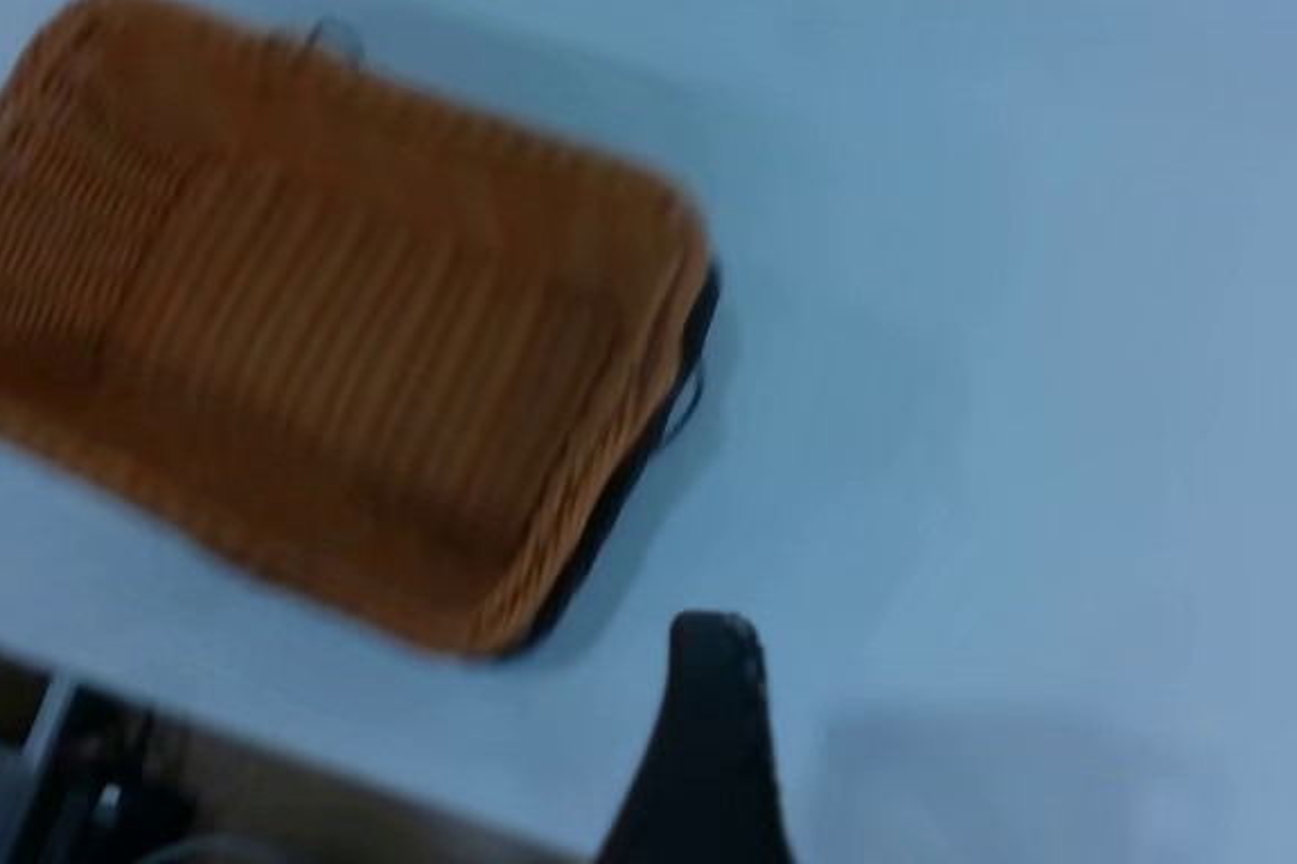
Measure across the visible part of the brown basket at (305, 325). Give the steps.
Physical span ≈ 18.5 cm
Edges: (189, 533), (388, 79)
Apparent span = √((388 − 189)² + (533 − 79)²) = 496 px
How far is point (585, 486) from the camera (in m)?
0.456
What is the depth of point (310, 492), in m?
0.580
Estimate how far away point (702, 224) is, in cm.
48.0
